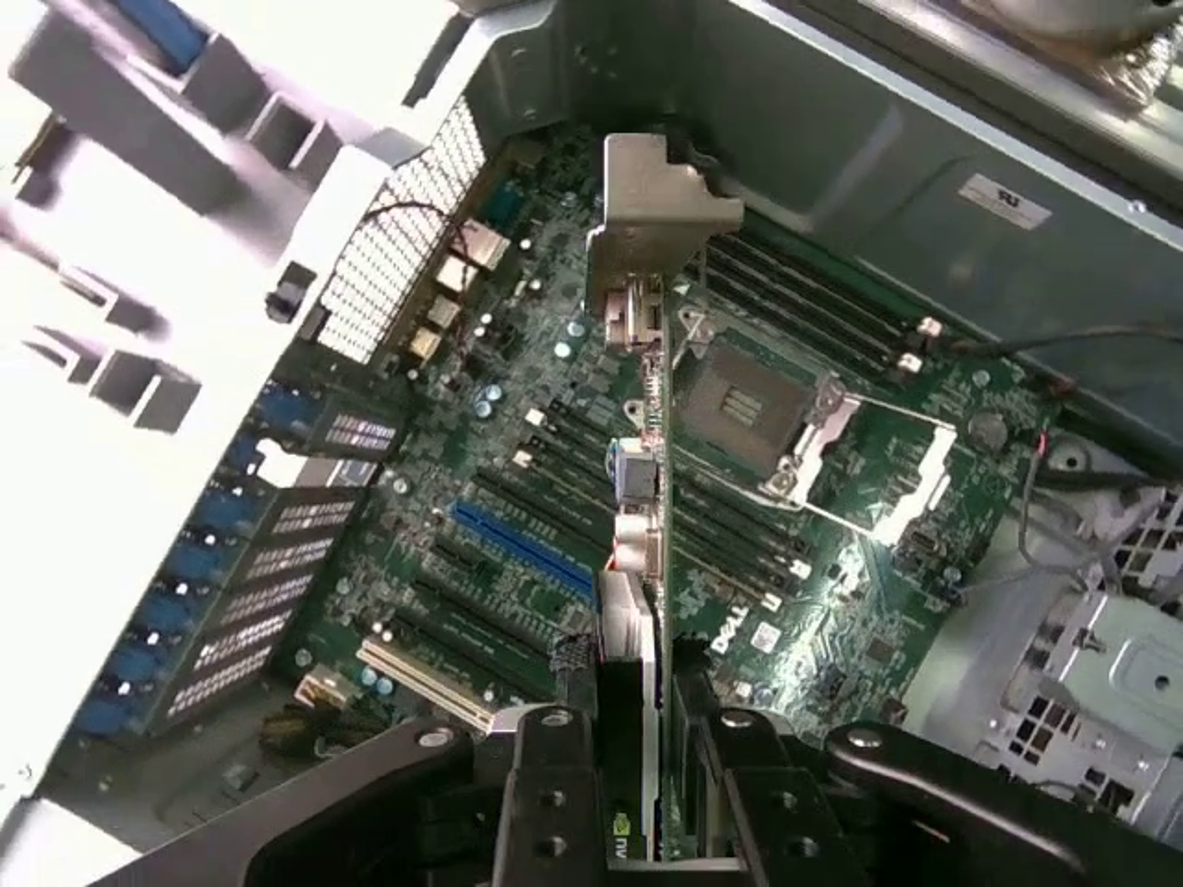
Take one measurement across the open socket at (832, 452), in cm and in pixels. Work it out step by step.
Real size ~ 12.7 cm
Edges: (690, 385), (938, 503)
Size in pixels = sqrt((938 - 690)**2 + (503 - 385)**2) = 275 px
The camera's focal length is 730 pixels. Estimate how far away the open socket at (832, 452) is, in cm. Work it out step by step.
Depth = focal length * real size / size in pixels = 730 * 12.7 / 275 = 33.7 cm
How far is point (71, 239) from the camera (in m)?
0.39
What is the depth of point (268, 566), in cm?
29.3
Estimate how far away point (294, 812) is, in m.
0.08
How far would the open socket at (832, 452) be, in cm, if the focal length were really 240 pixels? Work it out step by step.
Depth = focal length * real size / size in pixels = 240 * 12.7 / 275 = 11.1 cm
